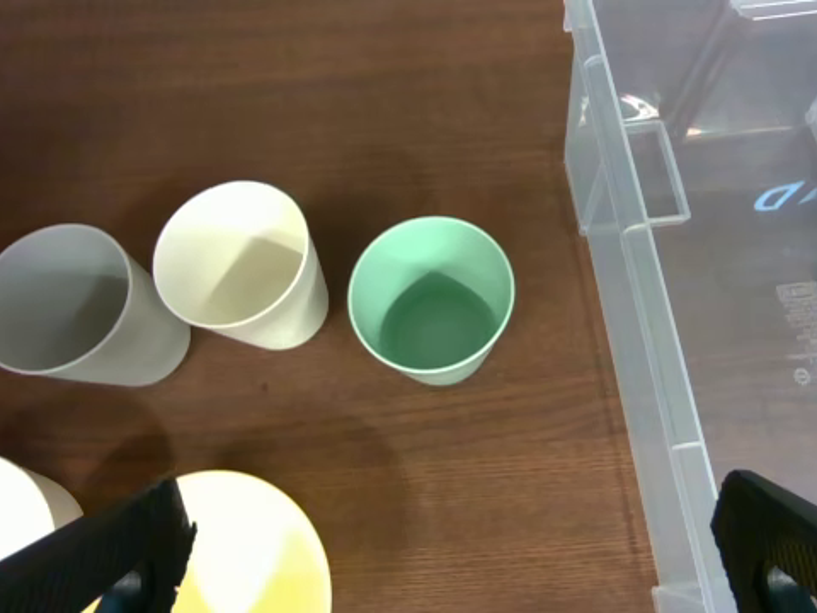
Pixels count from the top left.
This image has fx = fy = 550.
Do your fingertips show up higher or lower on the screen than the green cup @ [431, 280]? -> lower
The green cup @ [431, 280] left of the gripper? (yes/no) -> yes
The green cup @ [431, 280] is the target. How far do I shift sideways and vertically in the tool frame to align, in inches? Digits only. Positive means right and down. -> -0.6, 2.2
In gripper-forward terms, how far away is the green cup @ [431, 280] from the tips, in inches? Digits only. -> 8.9
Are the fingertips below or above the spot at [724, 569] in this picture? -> above
